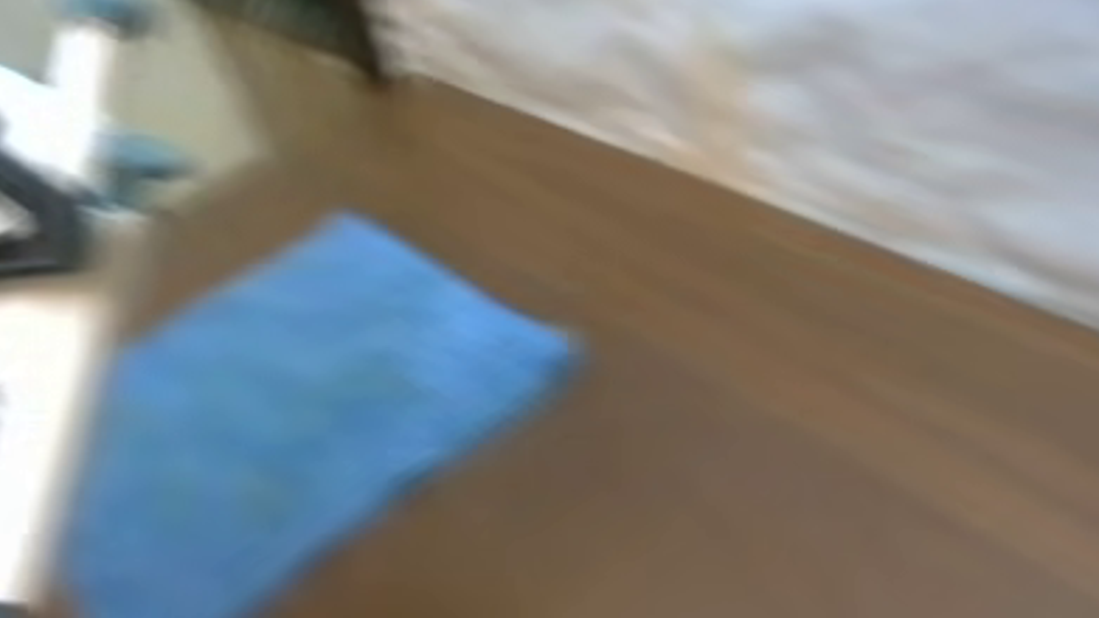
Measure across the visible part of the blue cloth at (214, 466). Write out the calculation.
True size: about 30.5 cm
Edge pixels: (68, 576), (459, 282)
Size in pixels = sqrt((459 - 68)^2 + (576 - 282)^2) = 489 px
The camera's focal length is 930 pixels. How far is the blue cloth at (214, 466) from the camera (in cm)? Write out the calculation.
Depth = focal length * true size / size in pixels = 930 * 30.5 / 489 = 58.0 cm
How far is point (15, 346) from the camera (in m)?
0.217
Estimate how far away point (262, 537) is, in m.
0.515
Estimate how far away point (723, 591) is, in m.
0.427
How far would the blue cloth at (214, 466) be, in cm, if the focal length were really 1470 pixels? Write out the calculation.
Depth = focal length * true size / size in pixels = 1470 * 30.5 / 489 = 91.7 cm
